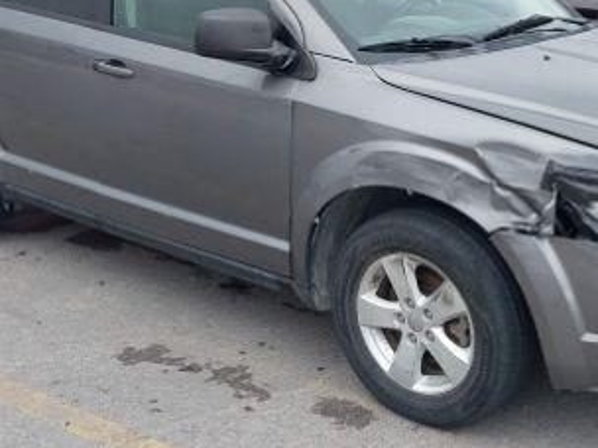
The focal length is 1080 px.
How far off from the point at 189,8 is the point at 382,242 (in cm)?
137

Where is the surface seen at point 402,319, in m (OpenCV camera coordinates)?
(0.36, 0.33, 3.72)

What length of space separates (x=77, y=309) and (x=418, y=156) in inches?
79.4

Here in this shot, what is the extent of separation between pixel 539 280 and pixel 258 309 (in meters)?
1.84

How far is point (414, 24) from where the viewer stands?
13.6ft

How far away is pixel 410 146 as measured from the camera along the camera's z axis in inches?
140

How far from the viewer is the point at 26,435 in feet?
12.4

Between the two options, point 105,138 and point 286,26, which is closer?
point 286,26

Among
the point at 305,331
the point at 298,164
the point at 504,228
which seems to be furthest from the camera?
the point at 305,331

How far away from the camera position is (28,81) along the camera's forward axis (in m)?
5.01

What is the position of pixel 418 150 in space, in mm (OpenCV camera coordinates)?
(391, -242, 3535)

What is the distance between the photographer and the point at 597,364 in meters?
3.31

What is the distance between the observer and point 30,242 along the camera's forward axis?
19.1 ft

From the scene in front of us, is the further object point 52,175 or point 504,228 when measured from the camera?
point 52,175

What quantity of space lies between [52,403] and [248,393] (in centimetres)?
71

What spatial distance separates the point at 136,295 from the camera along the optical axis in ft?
16.5

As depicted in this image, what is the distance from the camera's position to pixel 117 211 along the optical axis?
187 inches

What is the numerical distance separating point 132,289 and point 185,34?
134 centimetres

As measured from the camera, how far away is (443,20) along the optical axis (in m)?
4.29

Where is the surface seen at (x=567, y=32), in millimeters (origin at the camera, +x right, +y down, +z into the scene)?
(1142, -817, 4525)

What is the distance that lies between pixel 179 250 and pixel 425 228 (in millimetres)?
1362

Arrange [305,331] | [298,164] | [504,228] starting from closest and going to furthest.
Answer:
1. [504,228]
2. [298,164]
3. [305,331]

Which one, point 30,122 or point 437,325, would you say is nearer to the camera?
point 437,325
